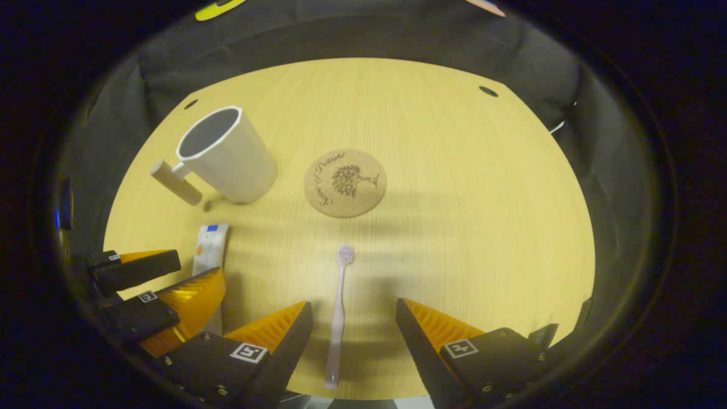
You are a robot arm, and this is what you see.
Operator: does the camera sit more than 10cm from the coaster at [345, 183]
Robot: Yep
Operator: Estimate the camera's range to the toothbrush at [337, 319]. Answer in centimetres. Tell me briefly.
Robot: I'd say 14.2cm.
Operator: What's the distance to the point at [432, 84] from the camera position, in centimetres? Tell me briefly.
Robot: Estimated at 36.3cm.
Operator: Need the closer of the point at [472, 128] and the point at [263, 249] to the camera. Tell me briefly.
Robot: It looks like the point at [263, 249] is nearer.
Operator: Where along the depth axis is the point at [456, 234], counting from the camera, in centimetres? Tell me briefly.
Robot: Somewhere near 18.6cm.
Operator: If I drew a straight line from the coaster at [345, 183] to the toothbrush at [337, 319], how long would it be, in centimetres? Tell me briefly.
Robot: approx 14.7cm
